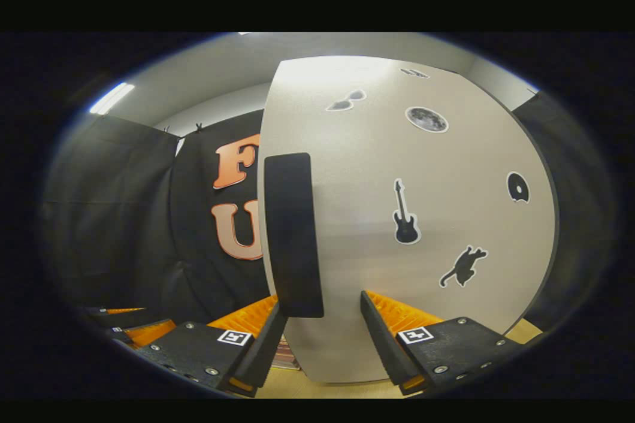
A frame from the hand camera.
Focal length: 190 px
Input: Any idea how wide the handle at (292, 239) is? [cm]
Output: 3.0 cm
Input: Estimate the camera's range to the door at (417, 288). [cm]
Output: Maybe 14.1 cm.
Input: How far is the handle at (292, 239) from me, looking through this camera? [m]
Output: Looks like 0.113 m.
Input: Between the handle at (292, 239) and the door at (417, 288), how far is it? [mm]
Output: Around 117 mm.
